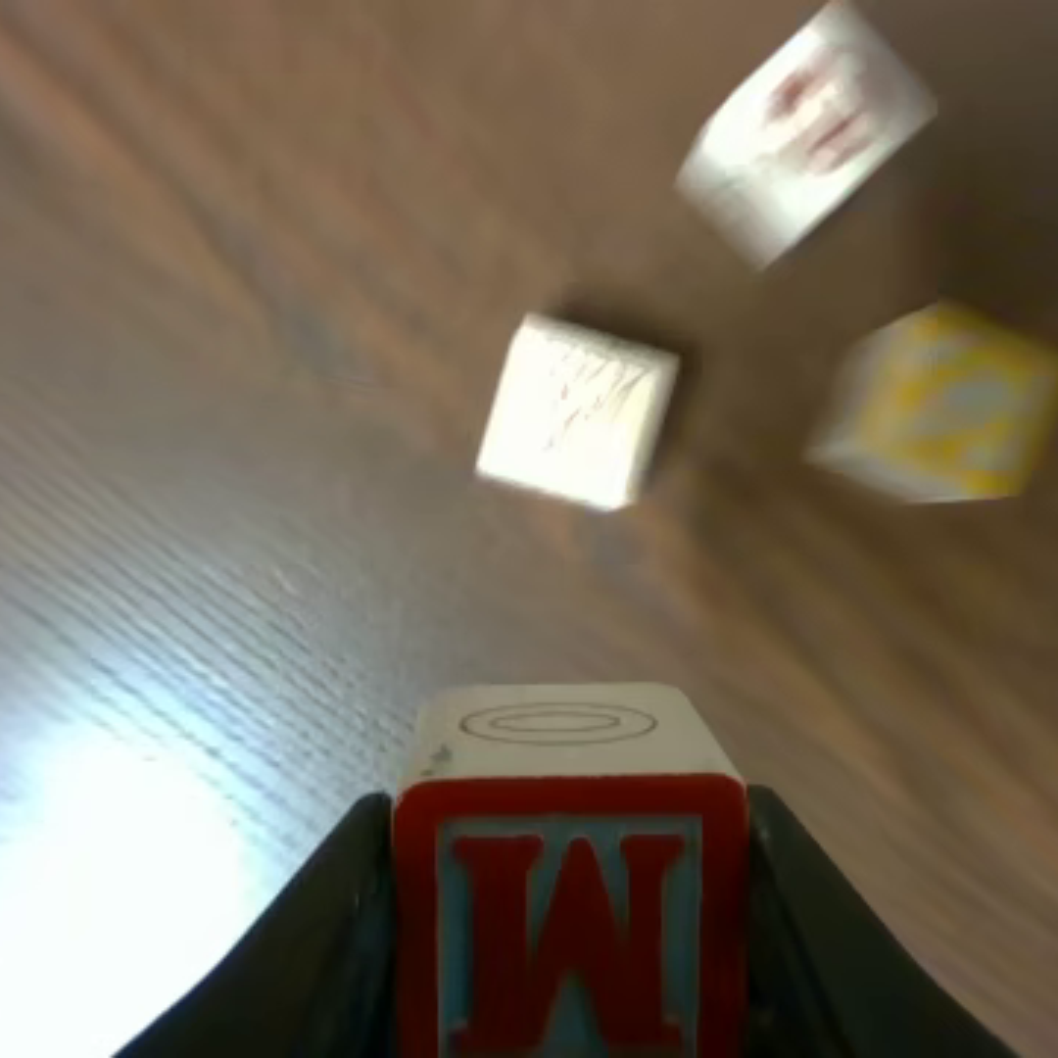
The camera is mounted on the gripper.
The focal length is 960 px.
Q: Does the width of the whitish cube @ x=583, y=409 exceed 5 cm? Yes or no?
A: no
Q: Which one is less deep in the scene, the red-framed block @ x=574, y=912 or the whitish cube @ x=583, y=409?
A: red-framed block
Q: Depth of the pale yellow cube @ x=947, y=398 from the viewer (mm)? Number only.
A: 178
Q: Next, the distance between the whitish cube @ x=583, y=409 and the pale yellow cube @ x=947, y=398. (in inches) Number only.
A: 2.7
